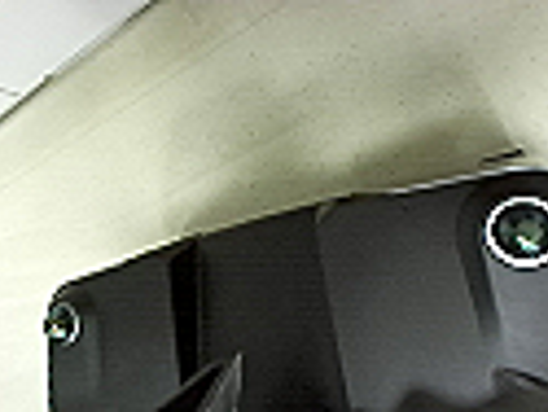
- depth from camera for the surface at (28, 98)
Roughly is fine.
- 106 centimetres
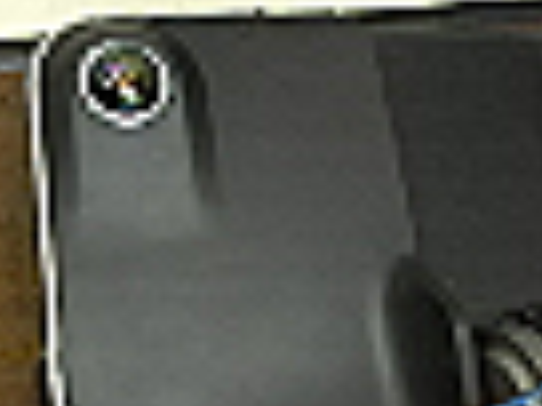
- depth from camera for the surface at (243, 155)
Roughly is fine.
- 48 centimetres
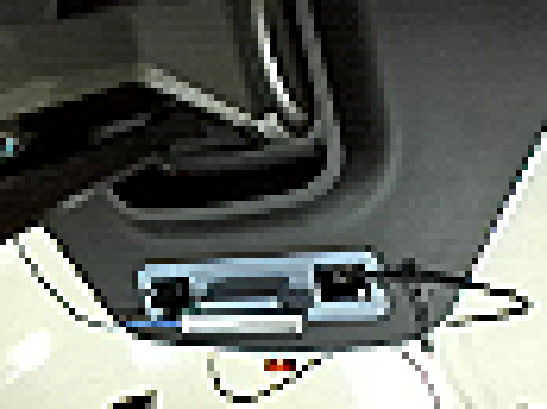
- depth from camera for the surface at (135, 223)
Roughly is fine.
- 50 centimetres
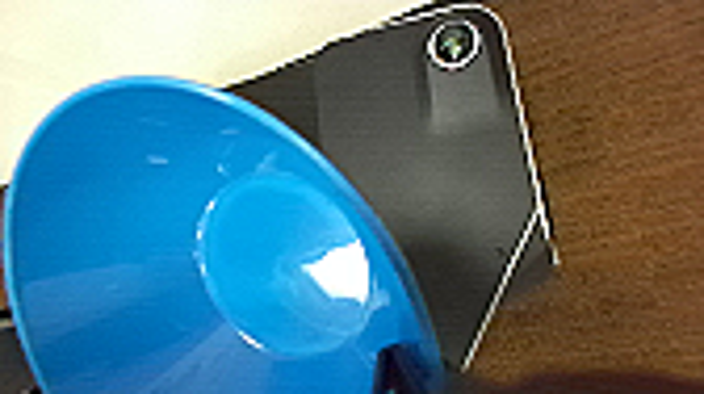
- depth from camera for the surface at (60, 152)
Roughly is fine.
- 15 centimetres
